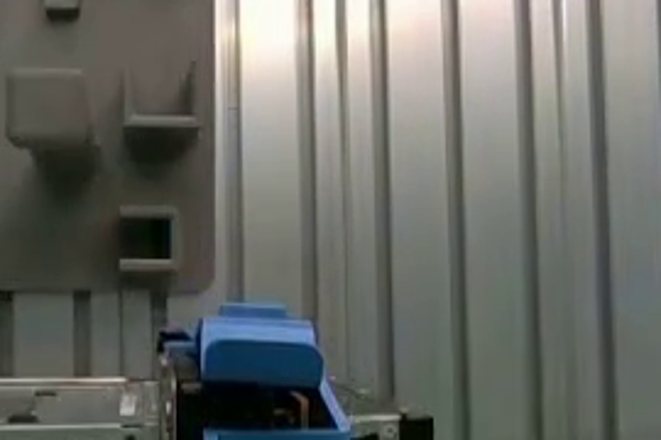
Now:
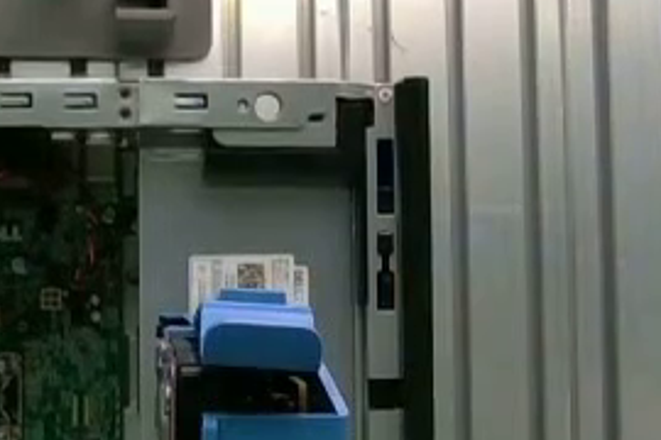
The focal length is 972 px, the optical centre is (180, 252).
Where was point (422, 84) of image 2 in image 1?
[428, 421]
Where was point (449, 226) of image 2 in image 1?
out of view
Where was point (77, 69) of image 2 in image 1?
[80, 308]
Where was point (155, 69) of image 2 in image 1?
[158, 303]
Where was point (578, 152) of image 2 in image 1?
[582, 375]
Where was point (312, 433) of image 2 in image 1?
moved
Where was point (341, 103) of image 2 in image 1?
out of view
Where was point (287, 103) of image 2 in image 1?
out of view
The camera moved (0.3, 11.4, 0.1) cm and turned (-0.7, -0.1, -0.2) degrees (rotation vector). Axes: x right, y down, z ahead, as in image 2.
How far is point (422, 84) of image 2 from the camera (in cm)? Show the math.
Match in image 1: (428, 421)
Lens distortion: small
Corrected for the turn = (428, 421) rotated by (0.7, 0.1, 0.2) degrees = (429, 410)
Shift in y = 410 - 84 = 326 px
Pixels from centre = 410 - 252 = 158 px
Depth = (focal length · move down - pixels from centre · move ahead) / shift = (972 · 11.4 - 158 · 0.1) / 326 = (11080.8 - 15.8) / 326 = 11065 / 326 = 33.9 cm
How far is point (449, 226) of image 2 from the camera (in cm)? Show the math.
Match in image 1: out of view, so can't triangulate
Depth ≈ 50.9 cm
